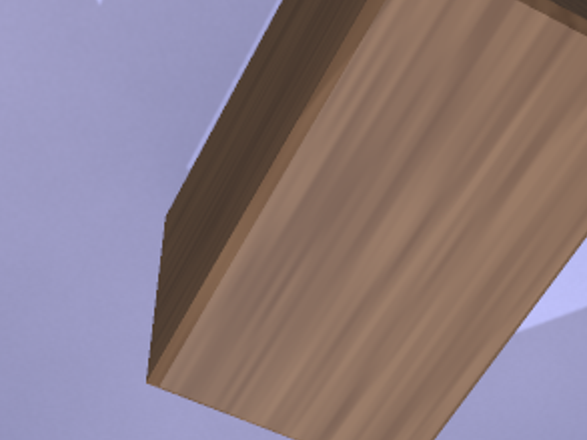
Input: Camera-to-bin at (43, 9) range? I need it in cm. Format: JSON
Output: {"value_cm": 11}
Input: If I'm looking through this camera, how far away is the block at (399, 177)? I need it in cm. Format: JSON
Output: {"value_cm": 9}
Input: What's the depth of the spot at (111, 211) in this frame? I need it in cm. Format: JSON
Output: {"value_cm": 13}
Input: the depth at the spot at (145, 317)? I need it in cm. Format: JSON
Output: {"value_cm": 14}
Input: How far does the camera sit from the spot at (375, 51)? I need it in cm. Format: JSON
Output: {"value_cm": 8}
